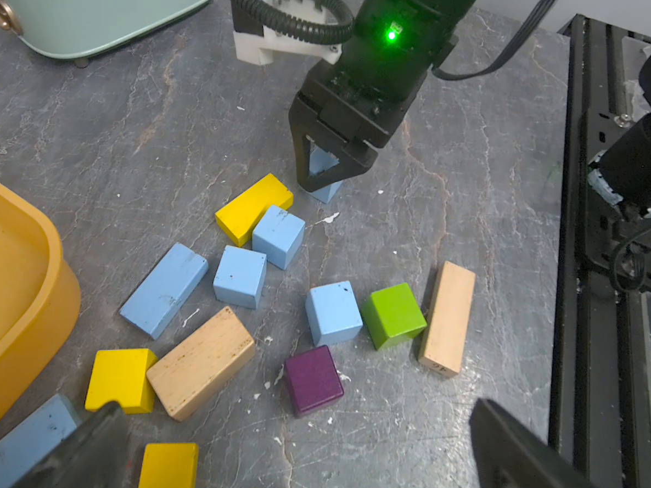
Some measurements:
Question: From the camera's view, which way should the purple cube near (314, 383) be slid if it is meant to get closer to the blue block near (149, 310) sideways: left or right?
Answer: left

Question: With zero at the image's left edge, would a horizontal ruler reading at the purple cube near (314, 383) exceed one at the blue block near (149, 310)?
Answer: yes

